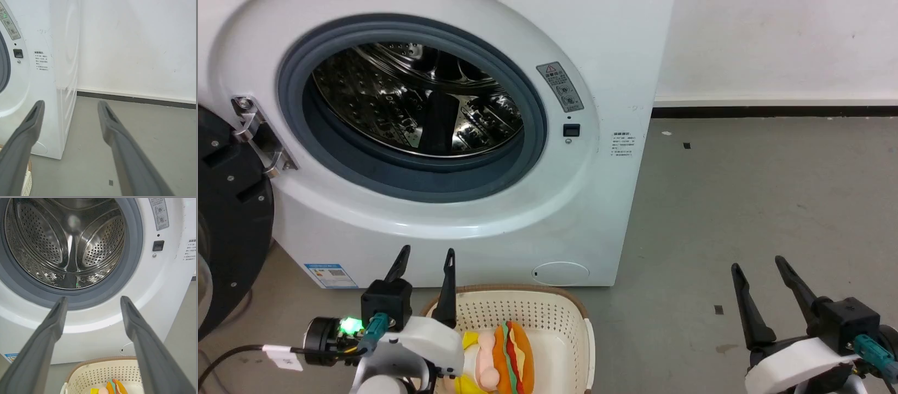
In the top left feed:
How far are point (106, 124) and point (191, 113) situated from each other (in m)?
1.074

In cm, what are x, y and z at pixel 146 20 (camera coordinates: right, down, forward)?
(23.8, -38.9, 71.7)

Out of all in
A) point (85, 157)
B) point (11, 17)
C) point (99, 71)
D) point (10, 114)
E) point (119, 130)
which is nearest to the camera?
point (119, 130)

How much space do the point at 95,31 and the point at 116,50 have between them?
16.1 centimetres

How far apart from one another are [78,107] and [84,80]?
189mm

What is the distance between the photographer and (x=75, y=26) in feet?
1.773

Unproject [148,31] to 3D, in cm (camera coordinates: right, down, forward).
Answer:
(25.4, -34.3, 75.0)

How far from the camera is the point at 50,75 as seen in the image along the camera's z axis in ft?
1.047

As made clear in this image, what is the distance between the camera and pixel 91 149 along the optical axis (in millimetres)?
664

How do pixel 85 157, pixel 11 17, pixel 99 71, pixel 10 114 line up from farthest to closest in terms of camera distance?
pixel 99 71 > pixel 85 157 > pixel 10 114 > pixel 11 17

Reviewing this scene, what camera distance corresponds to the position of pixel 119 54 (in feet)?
2.687

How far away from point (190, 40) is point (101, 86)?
20.74 inches

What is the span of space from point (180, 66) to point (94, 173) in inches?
29.45

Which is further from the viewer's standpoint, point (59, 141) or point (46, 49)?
point (59, 141)

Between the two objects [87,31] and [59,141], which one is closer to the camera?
[59,141]

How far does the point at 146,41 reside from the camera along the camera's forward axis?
777 mm

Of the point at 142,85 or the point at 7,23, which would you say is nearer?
the point at 7,23

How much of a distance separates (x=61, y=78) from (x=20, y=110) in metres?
0.173

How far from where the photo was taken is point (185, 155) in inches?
28.68

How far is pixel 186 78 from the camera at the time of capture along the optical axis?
90.8cm

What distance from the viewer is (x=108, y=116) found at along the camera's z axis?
3.99 inches

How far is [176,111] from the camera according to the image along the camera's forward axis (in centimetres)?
98.5

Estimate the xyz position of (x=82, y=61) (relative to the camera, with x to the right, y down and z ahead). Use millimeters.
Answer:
(-97, -232, 842)
